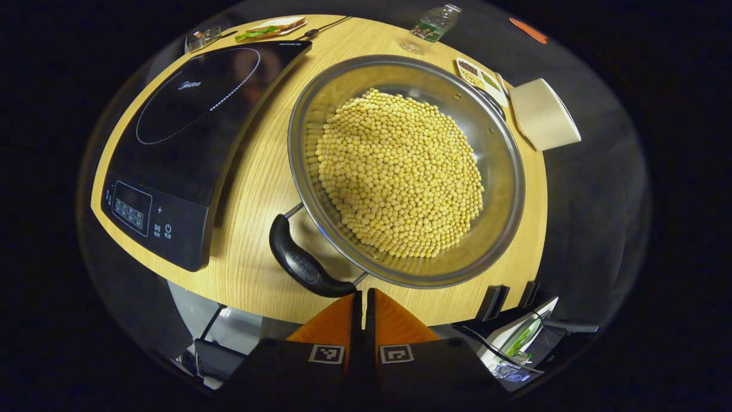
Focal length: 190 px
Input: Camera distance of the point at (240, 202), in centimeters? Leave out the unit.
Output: 16.3
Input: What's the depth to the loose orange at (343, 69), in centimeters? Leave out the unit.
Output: no loose orange in view
